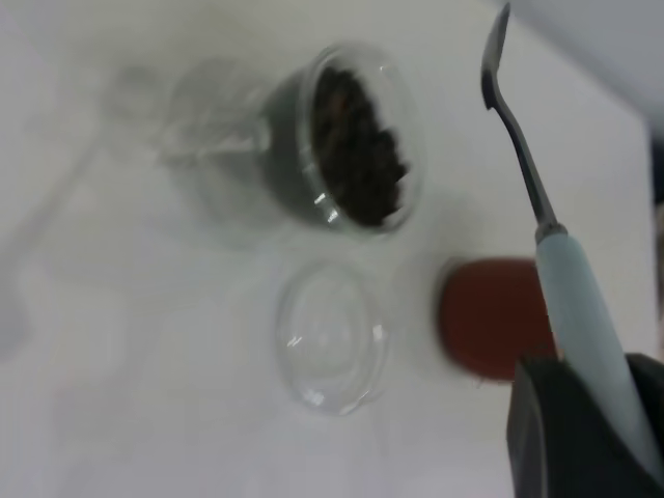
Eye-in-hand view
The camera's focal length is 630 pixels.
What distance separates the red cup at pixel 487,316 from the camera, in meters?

0.416 m

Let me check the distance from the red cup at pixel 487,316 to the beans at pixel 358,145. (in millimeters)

188 mm

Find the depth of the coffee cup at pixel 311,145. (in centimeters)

25.1 cm

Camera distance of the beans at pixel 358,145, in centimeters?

27.5 cm

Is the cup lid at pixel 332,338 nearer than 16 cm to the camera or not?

nope

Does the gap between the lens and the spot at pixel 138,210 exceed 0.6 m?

nope

